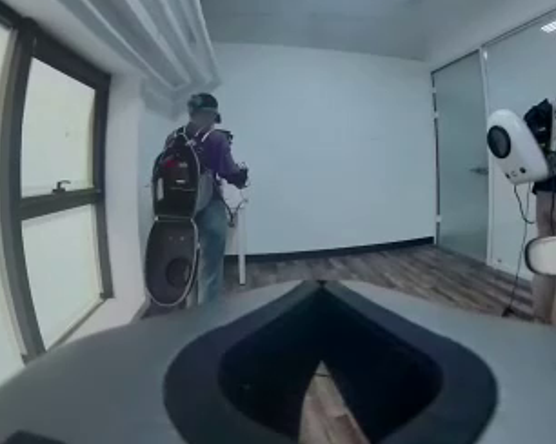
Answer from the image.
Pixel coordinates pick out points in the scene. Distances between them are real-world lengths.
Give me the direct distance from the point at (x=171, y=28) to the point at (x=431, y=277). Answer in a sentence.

I'd say 2.98 m.

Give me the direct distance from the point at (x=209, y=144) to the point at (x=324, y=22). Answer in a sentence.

I'd say 2.50 m.

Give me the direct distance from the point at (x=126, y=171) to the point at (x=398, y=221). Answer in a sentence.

I'd say 2.93 m.

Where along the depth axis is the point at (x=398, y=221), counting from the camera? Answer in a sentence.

That's 3.21 m.

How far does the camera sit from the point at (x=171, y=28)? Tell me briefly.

Estimated at 1.46 m.

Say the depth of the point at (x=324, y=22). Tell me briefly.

Roughly 2.68 m.

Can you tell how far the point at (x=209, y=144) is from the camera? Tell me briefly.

Looks like 1.45 m.

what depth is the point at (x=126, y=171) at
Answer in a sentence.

It's about 1.90 m away.

